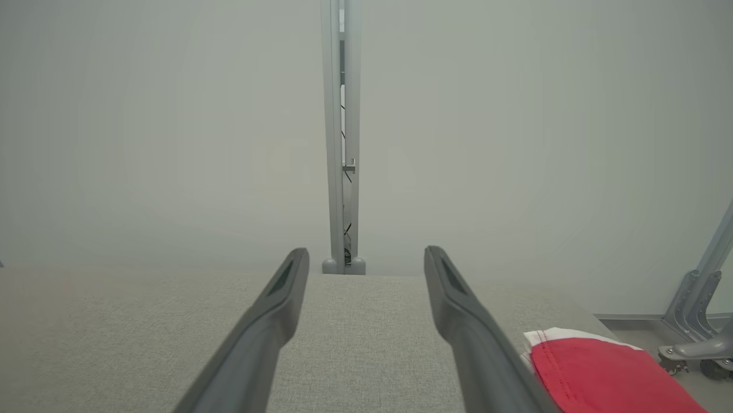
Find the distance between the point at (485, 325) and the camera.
around 2.8 inches
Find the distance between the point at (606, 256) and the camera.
around 29.6 inches
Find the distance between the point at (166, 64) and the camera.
around 24.1 inches
